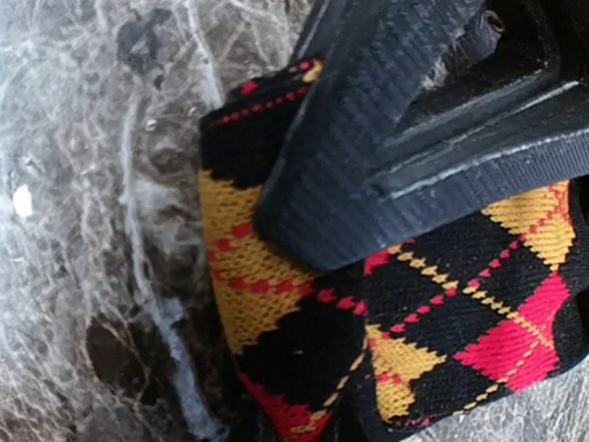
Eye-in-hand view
- I'd like the distance from the camera to the surface at (341, 218). (in cm) Tell me briefly.
- The depth is 6.2 centimeters.
- What's the range from the camera to the surface at (23, 401), in cm? Tell me briefly.
- Its depth is about 6.8 centimeters.
- So how far away from us is the surface at (289, 200) in this picture, in cm? Tell me briefly.
- Its depth is about 6.0 centimeters.
- The surface at (410, 134) from the surface at (341, 218), distance, in cm? Tell me briefly.
- Close to 1.8 centimeters.
- How distant is the surface at (289, 200) from the surface at (23, 401), in cm? Tell me briefly.
- Estimated: 6.0 centimeters.
- Has the surface at (39, 330) got more than 4 centimeters of space between it and the camera?
- Yes
